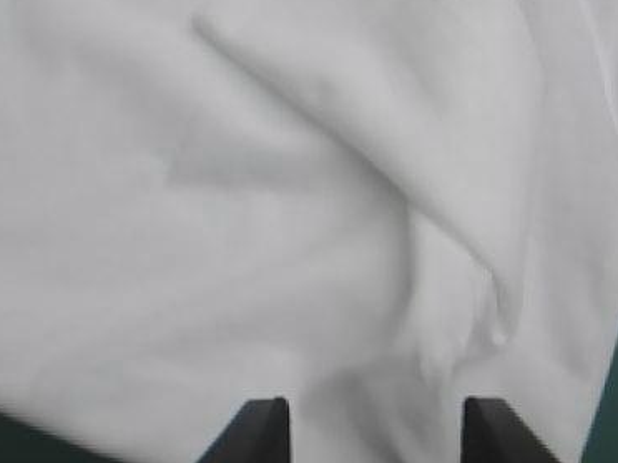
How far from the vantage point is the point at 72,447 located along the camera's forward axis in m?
0.260

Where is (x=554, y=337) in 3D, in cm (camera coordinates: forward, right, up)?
(24.5, 7.4, -3.2)

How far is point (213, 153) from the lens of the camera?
27.4 cm

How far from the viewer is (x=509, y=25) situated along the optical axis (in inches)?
10.42

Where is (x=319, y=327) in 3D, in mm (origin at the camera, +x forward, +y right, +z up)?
(255, 3, -30)

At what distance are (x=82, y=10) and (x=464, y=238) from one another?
0.157m

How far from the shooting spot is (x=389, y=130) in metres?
0.257

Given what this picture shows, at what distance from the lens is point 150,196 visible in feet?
0.904

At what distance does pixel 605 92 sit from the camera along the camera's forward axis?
0.843 ft

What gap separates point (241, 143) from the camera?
0.273m

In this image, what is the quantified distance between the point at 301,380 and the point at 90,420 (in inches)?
2.64

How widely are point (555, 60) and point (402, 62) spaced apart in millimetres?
49

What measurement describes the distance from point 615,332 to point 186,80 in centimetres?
16.2

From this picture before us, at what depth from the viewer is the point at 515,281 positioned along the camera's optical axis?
0.246 metres

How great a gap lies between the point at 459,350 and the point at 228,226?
0.276 feet

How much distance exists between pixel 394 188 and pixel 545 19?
2.96 inches

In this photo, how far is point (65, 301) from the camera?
0.269 metres

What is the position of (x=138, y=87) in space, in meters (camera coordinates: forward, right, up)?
(0.286, -0.058, 0.049)
